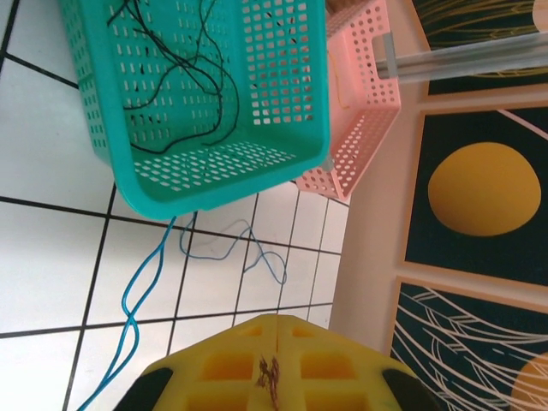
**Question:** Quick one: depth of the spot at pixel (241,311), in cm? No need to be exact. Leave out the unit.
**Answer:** 46

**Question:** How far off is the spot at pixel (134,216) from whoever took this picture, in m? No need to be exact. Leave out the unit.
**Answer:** 0.33

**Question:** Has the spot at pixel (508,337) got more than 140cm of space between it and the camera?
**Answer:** No

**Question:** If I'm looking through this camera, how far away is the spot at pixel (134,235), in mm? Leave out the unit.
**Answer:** 327

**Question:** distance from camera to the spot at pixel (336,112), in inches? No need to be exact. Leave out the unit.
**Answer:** 24

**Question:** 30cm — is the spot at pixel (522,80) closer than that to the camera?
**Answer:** No

